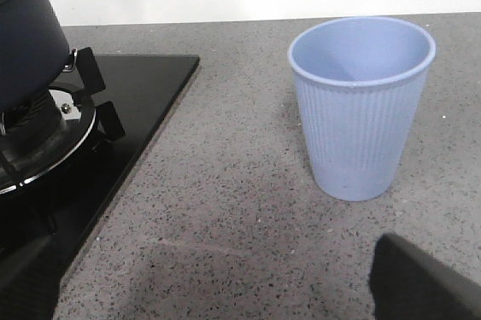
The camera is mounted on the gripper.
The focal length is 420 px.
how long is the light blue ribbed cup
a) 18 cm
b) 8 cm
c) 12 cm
c
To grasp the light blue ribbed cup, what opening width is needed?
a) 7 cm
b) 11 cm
a
